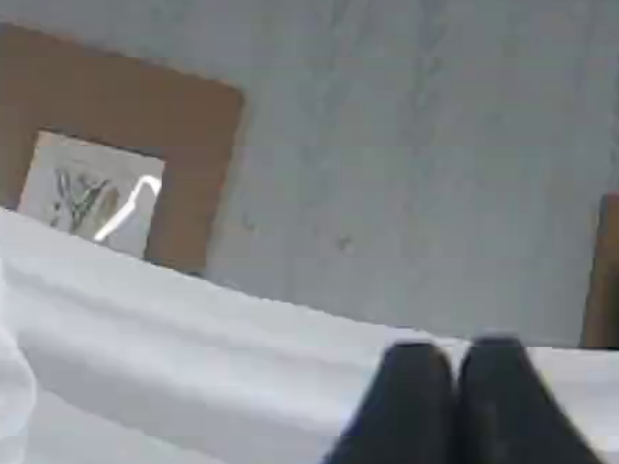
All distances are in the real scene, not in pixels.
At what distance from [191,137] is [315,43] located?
445 millimetres

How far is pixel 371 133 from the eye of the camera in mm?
3612

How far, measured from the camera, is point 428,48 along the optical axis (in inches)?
143.34

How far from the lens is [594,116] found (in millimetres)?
3666

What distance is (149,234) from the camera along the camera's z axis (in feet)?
11.62

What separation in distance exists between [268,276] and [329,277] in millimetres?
172

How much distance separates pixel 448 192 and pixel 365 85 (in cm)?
39.3

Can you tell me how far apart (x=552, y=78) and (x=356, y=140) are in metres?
0.62

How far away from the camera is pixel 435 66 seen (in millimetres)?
3638

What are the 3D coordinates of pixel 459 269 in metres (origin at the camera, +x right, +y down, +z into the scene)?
(0.430, 0.109, 3.607)

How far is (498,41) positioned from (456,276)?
2.326 ft

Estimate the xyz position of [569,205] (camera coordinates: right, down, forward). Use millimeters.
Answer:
(763, -75, 3645)

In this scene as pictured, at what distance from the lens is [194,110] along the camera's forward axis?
11.696 ft

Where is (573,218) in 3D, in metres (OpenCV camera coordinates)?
(0.774, -0.038, 3.642)

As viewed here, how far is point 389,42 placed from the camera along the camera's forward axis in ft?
11.91

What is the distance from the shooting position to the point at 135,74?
139.93 inches

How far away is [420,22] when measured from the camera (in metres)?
3.64
